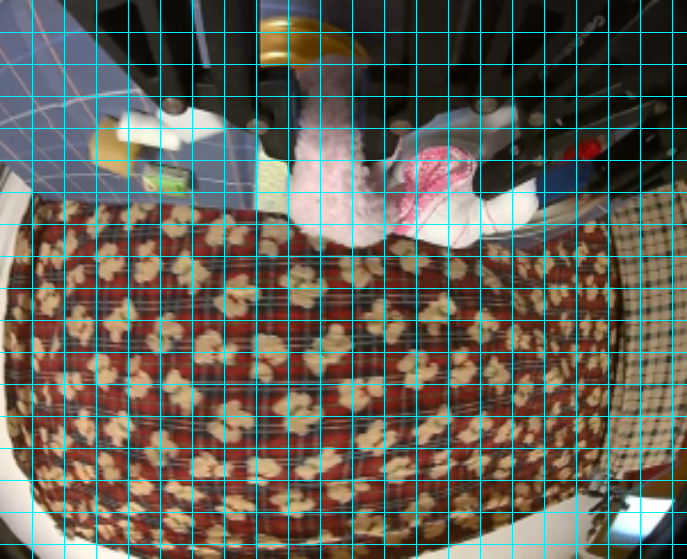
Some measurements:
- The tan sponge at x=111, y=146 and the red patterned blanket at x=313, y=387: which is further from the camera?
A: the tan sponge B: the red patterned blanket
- B
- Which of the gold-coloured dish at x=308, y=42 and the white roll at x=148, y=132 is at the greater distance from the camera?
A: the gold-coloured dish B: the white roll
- B
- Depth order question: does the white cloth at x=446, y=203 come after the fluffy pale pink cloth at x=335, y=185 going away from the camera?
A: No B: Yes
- B
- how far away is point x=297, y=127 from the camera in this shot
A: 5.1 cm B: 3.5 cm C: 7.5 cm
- C
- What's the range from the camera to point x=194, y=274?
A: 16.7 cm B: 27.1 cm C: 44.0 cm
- C
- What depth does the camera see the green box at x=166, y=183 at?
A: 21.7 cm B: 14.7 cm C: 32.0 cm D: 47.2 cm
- C
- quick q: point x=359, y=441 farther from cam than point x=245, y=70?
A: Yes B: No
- A
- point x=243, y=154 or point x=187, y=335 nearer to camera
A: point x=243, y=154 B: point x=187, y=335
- A
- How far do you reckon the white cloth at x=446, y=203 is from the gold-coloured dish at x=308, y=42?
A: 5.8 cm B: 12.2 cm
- B
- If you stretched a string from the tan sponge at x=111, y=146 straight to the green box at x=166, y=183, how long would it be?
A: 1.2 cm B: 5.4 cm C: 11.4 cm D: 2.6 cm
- C
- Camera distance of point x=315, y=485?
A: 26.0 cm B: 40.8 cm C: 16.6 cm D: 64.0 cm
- B
